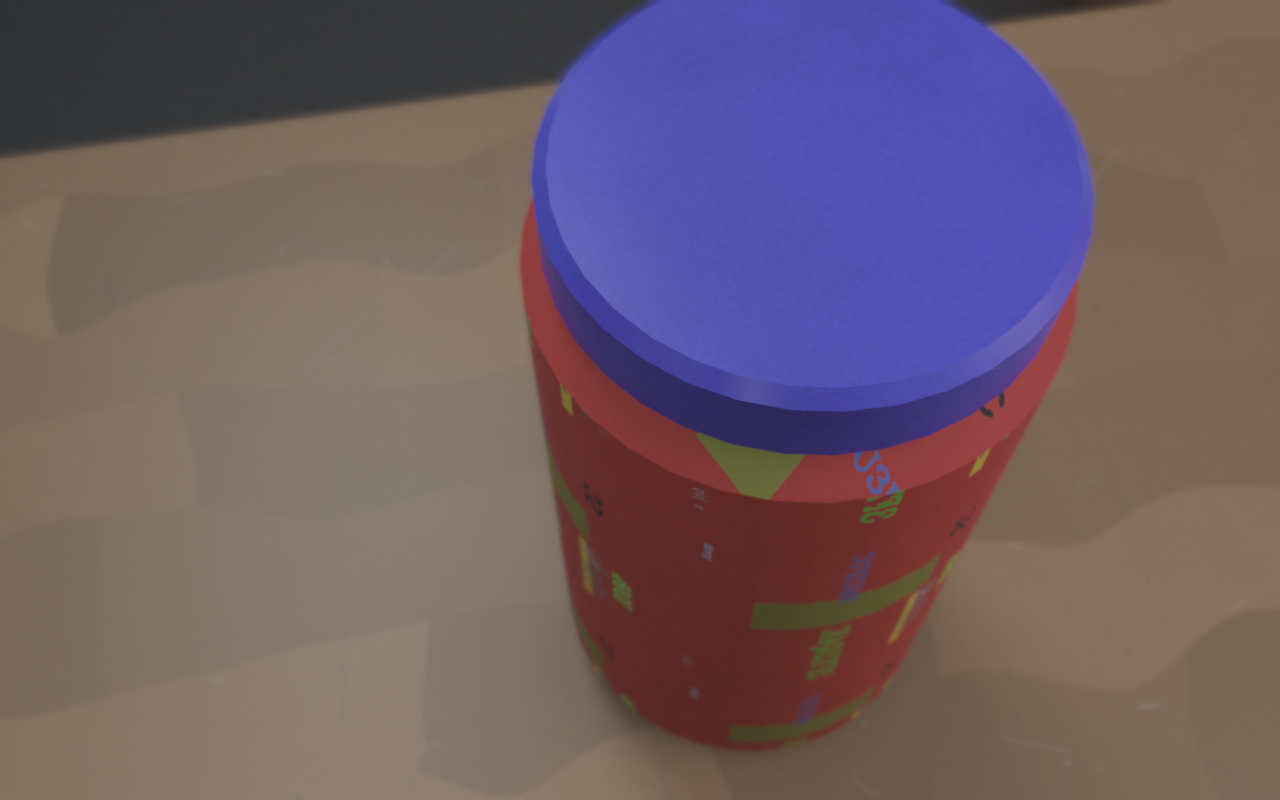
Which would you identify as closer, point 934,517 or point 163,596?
point 934,517

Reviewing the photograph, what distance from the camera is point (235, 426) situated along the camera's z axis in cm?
31.3

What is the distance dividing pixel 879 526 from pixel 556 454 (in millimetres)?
53

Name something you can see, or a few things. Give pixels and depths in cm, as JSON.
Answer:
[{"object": "jar", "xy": [788, 339], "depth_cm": 15.0}]

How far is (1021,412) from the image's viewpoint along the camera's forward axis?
0.167 metres

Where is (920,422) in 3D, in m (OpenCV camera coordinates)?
(0.034, 0.003, 0.154)

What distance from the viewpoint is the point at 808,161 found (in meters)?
0.164

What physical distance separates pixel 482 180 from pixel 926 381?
0.732ft

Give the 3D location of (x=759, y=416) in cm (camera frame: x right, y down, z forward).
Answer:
(1.4, 0.2, 15.1)

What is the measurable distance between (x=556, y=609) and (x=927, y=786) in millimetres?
88

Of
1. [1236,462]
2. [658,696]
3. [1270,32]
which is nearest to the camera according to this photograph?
[658,696]

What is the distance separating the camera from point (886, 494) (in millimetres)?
163

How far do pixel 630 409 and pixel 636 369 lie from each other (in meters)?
0.011

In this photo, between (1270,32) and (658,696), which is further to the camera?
(1270,32)

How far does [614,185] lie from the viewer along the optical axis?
0.162 meters

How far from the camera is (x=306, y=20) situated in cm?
162.8

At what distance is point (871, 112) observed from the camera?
0.167 meters

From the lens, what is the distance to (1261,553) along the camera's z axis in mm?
295
